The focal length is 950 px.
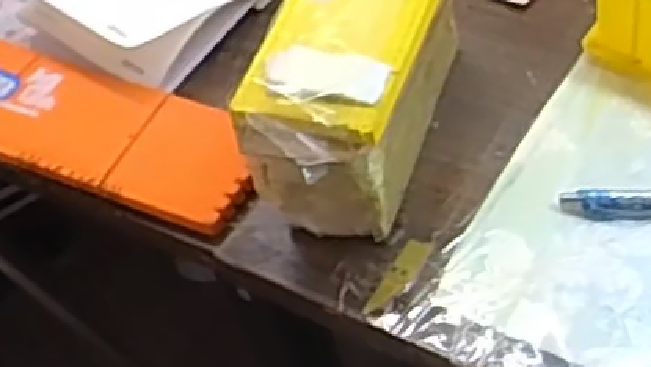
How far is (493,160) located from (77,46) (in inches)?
11.51

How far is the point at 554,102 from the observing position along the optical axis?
57.2 centimetres

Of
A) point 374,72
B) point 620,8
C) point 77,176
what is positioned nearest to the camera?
point 374,72

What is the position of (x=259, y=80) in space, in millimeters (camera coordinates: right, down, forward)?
(-32, -51, 498)

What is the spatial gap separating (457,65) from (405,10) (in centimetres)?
10.0

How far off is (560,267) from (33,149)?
1.110 ft

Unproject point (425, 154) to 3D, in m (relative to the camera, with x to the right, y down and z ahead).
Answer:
(0.060, -0.017, 0.567)

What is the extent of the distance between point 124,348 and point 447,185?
0.703 meters

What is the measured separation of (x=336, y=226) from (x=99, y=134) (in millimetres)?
180

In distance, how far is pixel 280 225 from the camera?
548 millimetres

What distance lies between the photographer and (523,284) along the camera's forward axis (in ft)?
1.605

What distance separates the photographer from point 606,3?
555 millimetres

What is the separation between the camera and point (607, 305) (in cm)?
46.7

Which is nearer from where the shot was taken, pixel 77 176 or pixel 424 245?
pixel 424 245

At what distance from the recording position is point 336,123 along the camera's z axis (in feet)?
1.554

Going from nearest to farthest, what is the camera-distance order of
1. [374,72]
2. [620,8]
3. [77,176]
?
[374,72], [620,8], [77,176]

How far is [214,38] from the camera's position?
25.99 inches

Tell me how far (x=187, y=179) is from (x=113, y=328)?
0.606m

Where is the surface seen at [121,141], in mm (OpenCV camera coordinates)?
(-123, -24, 614)

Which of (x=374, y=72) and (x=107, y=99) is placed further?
(x=107, y=99)

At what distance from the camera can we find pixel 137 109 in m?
0.629

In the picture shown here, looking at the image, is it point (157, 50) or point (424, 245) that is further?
point (157, 50)

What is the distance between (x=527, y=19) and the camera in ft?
2.018
